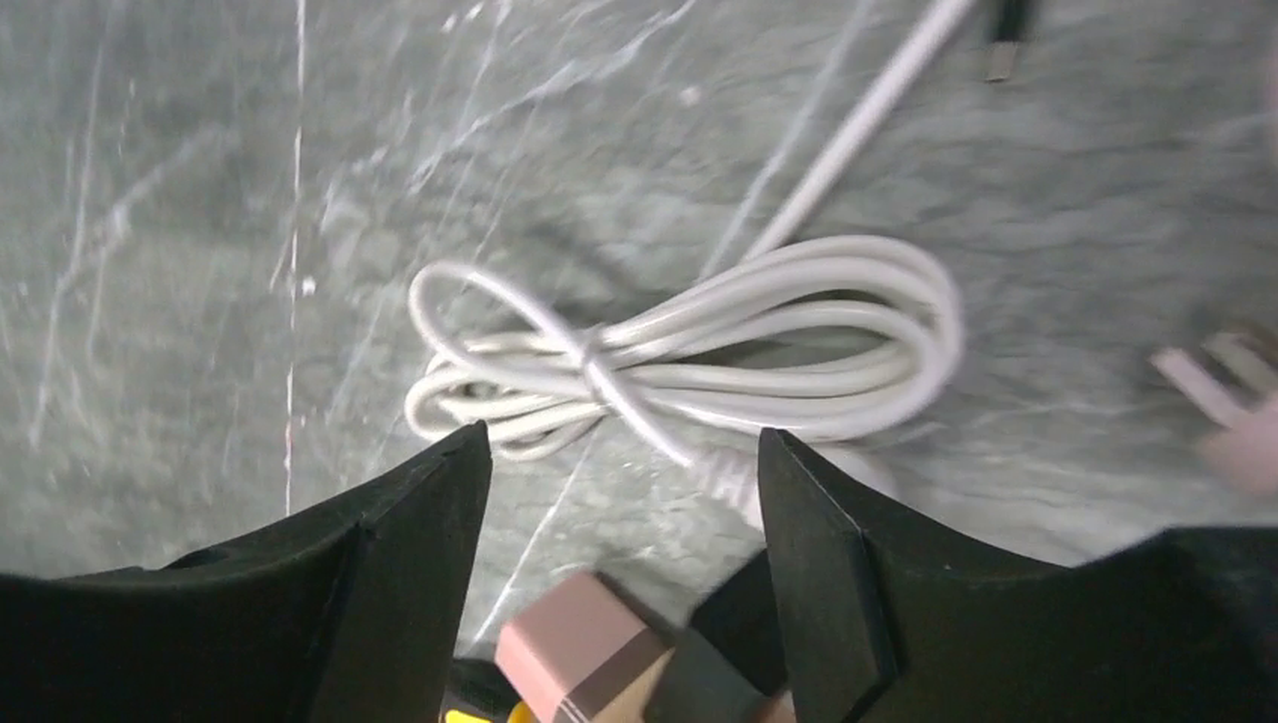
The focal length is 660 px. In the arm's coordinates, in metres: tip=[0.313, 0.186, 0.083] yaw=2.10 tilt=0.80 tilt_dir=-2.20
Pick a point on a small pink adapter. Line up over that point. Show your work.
Small pink adapter: pixel (1239, 448)
Going straight down, the gripper lands at: (698, 396)
Gap right in the picture ≈ 0.138 m
Gap up in the picture ≈ -0.008 m
Picture right, in the arm's axes = (cos(yaw), sin(yaw)) = (cos(2.10), sin(2.10)) = (-0.505, 0.863)
Picture up, in the arm's axes = (-sin(yaw), cos(yaw)) = (-0.863, -0.505)
Move = gap right × picture right + gap up × picture up = 0.138 × (-0.505, 0.863) + (-0.008) × (-0.863, -0.505) = (-0.063, 0.123) m
New position = tip + move = (0.313, 0.186) + (-0.063, 0.123) = (0.250, 0.309) m
Distance to move = √((-0.063)² + 0.123²) = 0.138 m
Lined up before moving (within 0.02 m)? 0.138 ≥ 0.02, so no
